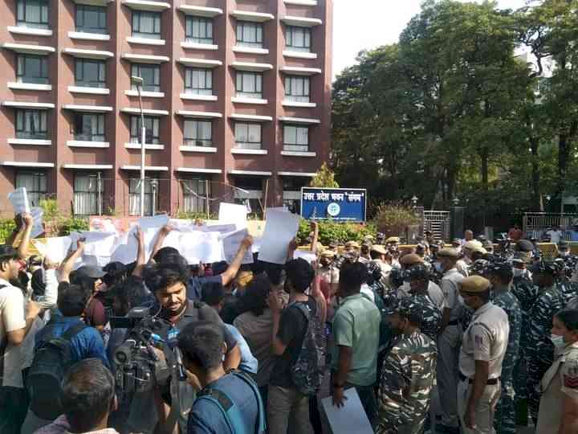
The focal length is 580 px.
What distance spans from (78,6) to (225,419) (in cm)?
3081

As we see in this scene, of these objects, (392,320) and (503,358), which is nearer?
(392,320)

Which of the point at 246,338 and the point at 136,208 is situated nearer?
the point at 246,338

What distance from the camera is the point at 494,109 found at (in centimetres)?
2714

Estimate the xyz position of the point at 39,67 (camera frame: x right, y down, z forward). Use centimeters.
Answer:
(-1240, -741, 2875)

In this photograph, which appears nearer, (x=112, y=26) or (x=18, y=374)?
(x=18, y=374)

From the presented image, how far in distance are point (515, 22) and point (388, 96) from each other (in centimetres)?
703

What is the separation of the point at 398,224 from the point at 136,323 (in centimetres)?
1777

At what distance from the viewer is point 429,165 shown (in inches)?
1156

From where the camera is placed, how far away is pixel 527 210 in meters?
27.6

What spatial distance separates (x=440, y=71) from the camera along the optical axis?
1157 inches

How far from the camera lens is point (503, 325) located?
433 cm

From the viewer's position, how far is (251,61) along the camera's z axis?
3141cm

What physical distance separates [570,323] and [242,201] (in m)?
26.0

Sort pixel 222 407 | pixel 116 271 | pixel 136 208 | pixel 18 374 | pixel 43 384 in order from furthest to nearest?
pixel 136 208 → pixel 116 271 → pixel 18 374 → pixel 43 384 → pixel 222 407

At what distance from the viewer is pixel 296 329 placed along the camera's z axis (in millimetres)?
3912

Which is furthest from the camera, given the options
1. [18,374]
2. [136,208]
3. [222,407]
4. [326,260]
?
[136,208]

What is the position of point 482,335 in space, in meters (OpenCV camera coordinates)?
(1.41, 0.87, 4.23)

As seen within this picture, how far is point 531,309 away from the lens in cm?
546

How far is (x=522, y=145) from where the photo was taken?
26375 millimetres

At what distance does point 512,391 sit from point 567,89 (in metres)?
23.2

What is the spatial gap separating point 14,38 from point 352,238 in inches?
825

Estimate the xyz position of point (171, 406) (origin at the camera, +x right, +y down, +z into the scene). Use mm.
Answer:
(-552, 888, 2715)
